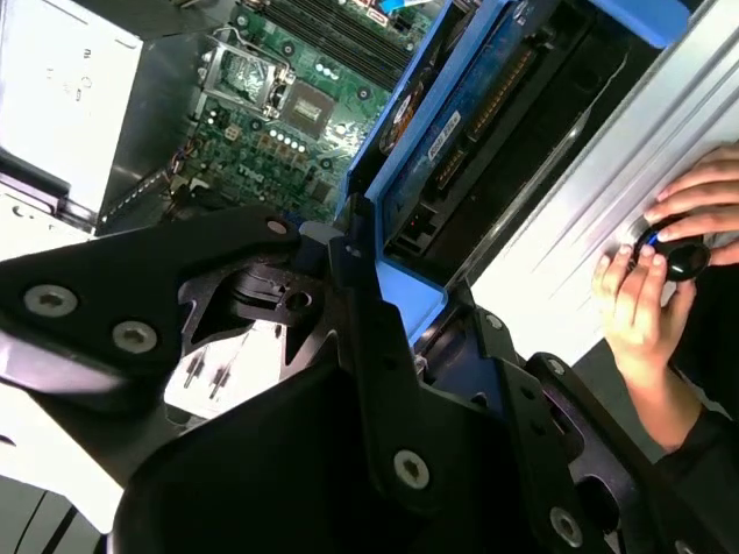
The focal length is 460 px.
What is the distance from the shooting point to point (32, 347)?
2.36 inches

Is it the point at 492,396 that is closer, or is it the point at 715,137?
the point at 492,396

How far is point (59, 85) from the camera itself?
28.3 cm

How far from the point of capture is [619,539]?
89 millimetres

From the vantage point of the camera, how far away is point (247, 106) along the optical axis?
0.418 m

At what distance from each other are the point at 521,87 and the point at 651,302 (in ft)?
1.441

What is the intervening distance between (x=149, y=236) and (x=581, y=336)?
1.871ft

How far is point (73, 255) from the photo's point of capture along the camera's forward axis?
7.4 centimetres

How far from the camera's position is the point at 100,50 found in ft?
0.893

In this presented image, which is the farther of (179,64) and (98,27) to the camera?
(179,64)

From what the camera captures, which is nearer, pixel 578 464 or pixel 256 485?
pixel 256 485

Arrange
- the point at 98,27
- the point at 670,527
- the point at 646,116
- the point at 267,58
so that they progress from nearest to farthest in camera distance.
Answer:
the point at 670,527 → the point at 98,27 → the point at 267,58 → the point at 646,116

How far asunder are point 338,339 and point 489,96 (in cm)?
7.3

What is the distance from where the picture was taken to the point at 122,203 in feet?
1.199

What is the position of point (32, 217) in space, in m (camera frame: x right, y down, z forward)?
(-0.235, -0.042, 0.317)

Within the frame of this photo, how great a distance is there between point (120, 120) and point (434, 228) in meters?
0.256

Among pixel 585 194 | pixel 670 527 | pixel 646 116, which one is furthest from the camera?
pixel 585 194

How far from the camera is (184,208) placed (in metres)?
0.382

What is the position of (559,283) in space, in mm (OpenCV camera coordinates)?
(217, 7, 526)

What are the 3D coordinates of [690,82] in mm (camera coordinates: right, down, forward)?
(291, -176, 412)

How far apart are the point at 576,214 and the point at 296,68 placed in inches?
12.49

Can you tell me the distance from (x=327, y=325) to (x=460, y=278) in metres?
0.054

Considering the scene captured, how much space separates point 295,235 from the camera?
0.114 m
